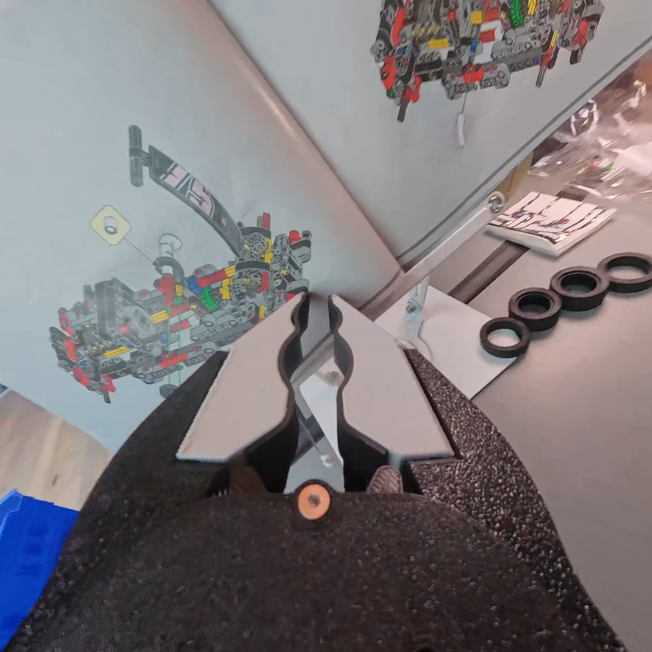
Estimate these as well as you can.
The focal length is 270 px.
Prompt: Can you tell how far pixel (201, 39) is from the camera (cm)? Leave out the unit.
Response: 12

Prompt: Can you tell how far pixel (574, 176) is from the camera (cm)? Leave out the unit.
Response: 36

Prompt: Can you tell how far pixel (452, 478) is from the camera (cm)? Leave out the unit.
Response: 6

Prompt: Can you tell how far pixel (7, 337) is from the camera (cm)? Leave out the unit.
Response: 14

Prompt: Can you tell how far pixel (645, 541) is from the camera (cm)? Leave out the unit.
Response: 17

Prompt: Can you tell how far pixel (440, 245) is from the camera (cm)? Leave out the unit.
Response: 17

